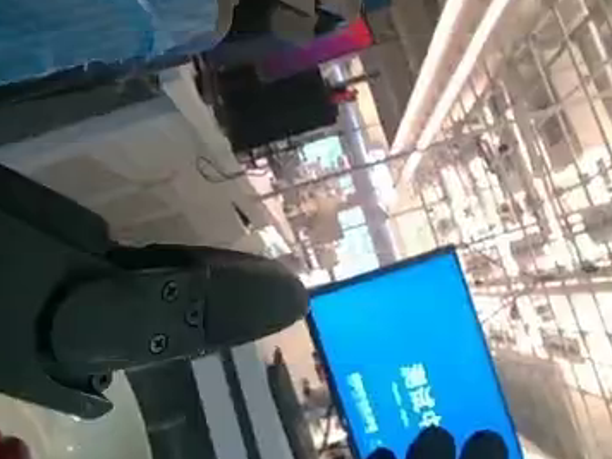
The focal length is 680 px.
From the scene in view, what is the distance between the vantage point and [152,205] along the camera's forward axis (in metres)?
2.57

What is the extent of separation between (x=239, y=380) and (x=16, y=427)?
989mm

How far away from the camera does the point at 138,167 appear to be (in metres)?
2.13

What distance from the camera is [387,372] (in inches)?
59.31

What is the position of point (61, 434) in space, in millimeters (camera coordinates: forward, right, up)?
(444, -165, -138)

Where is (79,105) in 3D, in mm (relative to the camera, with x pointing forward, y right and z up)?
(1858, -644, 353)

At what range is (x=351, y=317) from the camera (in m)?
1.52

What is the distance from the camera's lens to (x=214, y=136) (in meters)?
2.02

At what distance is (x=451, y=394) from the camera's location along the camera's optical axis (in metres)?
1.50

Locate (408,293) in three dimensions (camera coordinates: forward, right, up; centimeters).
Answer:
(151.4, 22.0, -13.8)

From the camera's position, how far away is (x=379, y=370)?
1.51m

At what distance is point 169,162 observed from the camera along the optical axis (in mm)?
2148

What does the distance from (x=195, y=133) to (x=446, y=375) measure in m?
0.98

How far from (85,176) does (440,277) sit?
1.18 meters

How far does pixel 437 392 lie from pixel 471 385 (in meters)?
0.07

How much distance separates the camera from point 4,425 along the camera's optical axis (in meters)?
0.38
